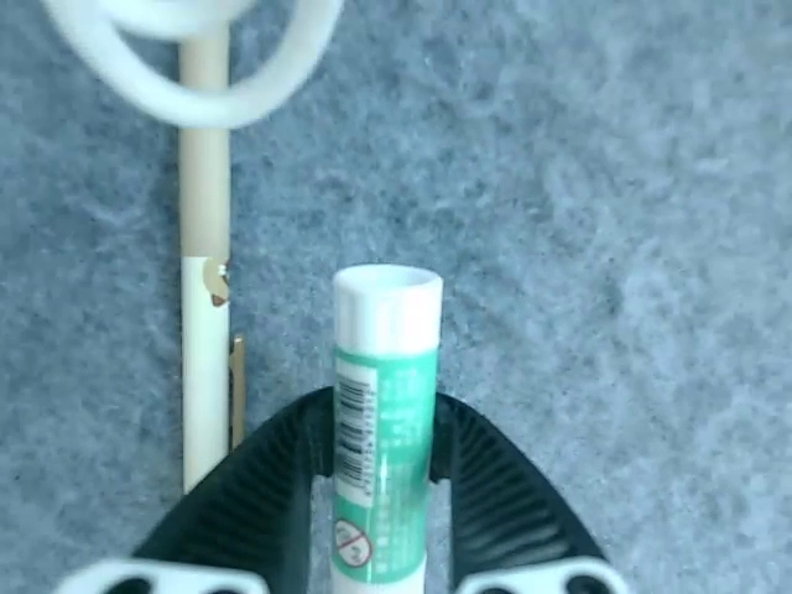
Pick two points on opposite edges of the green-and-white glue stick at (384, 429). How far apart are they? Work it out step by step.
Real span: about 2.0 cm
Endpoints: (334, 429), (432, 430)
Apparent span = sqrt((432 - 334)^2 + (430 - 429)^2) = 98 px
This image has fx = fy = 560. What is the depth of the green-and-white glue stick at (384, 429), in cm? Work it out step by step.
Distance = focal length * real span / apparent span = 560 * 2.0 / 98 = 11.4 cm
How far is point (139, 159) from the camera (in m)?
0.134
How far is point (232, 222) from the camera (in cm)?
13.8
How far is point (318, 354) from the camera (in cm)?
14.5
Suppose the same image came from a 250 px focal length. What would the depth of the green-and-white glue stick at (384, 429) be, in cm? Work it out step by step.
Distance = focal length * real span / apparent span = 250 * 2.0 / 98 = 5.1 cm
